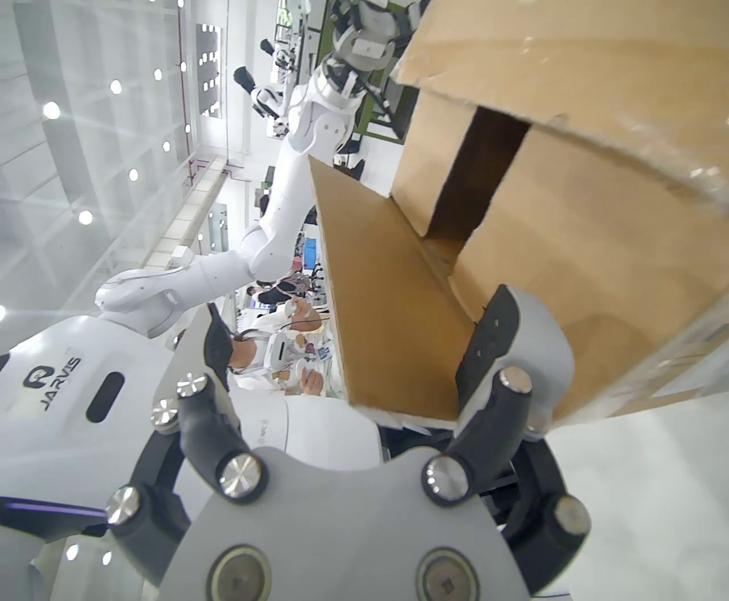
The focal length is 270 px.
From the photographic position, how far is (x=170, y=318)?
1.864ft

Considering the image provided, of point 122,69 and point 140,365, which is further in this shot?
point 122,69

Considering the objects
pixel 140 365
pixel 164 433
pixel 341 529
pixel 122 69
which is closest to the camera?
pixel 341 529

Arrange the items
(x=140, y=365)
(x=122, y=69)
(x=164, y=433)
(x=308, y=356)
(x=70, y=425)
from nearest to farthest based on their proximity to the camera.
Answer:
(x=164, y=433)
(x=70, y=425)
(x=140, y=365)
(x=308, y=356)
(x=122, y=69)

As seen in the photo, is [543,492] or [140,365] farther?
[140,365]

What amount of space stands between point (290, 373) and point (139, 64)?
22.603 ft

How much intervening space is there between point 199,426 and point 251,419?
431mm

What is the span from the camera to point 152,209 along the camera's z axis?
19.244 ft

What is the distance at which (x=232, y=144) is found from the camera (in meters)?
6.17

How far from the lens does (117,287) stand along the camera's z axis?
501 mm

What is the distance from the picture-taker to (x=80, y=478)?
0.28 meters

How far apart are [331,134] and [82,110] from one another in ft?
20.22

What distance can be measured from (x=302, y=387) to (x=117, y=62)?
6639mm

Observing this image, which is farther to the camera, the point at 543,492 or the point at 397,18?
the point at 397,18

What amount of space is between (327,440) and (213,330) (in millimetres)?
433

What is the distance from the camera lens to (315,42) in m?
1.45

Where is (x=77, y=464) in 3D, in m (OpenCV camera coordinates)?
(-0.321, 0.205, 0.285)

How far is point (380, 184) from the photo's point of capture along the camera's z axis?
8.163ft

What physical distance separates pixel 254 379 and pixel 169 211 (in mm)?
6781

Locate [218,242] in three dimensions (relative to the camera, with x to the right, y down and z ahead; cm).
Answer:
(-329.2, -112.3, 656.1)

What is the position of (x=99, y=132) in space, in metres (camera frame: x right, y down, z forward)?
(-4.393, -2.715, 4.369)

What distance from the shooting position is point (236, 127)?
5.95 m

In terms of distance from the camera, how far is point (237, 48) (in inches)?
202.08
